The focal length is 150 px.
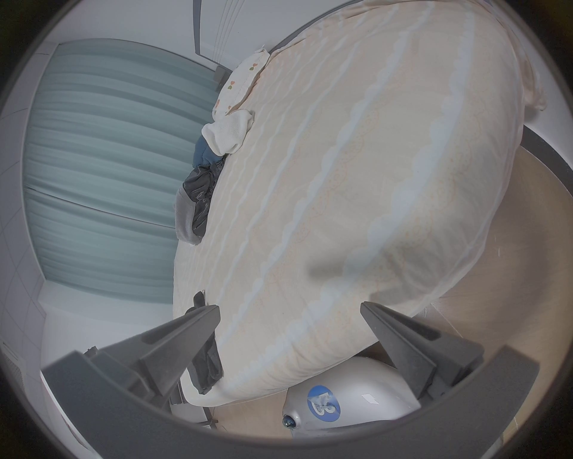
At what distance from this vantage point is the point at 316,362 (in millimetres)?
119

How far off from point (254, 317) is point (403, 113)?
0.865ft

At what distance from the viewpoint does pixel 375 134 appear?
4.08 inches

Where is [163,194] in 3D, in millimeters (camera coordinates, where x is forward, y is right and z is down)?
(1357, -1303, -376)

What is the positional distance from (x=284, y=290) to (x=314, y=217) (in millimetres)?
78

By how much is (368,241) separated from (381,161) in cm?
6.0

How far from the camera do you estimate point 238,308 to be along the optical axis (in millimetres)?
216

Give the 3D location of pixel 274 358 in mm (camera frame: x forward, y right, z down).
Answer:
(144, -13, 145)

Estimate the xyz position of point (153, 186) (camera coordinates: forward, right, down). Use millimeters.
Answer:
(1261, -1367, -448)

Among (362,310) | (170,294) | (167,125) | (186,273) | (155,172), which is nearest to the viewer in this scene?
(362,310)

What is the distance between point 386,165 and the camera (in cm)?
9.5

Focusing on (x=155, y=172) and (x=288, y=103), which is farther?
(x=155, y=172)

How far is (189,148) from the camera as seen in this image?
125.3 cm

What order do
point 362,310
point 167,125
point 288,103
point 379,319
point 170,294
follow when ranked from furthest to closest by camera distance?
point 170,294, point 167,125, point 288,103, point 362,310, point 379,319

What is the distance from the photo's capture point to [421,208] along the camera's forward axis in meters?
0.075

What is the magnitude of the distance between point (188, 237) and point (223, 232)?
24.3cm

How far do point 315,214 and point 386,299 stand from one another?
0.090 metres

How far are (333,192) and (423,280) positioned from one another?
9.4 cm

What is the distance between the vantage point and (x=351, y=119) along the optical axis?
0.404ft

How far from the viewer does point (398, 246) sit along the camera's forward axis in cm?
8.4

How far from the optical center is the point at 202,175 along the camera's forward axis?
1.555 ft

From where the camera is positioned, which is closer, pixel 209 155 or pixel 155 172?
pixel 209 155

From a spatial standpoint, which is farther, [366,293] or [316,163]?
[316,163]
